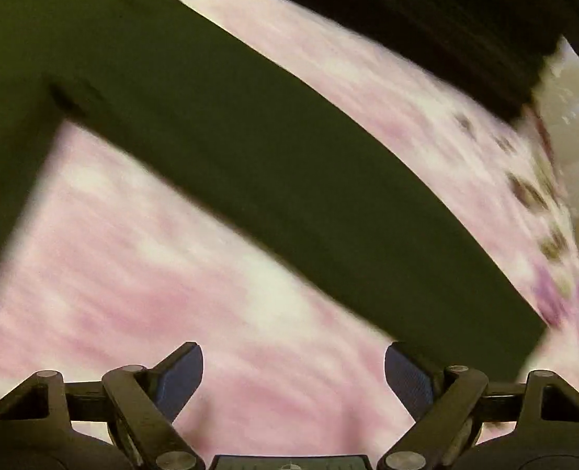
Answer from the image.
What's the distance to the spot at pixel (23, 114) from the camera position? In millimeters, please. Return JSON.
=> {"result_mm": 276}
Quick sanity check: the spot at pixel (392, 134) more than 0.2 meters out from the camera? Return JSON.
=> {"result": true}
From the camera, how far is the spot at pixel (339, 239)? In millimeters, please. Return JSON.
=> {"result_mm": 339}
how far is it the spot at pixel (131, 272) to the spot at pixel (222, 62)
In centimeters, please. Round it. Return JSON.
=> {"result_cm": 23}
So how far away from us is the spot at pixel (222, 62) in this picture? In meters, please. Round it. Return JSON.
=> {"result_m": 0.37}
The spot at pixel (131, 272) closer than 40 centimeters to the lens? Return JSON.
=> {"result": true}
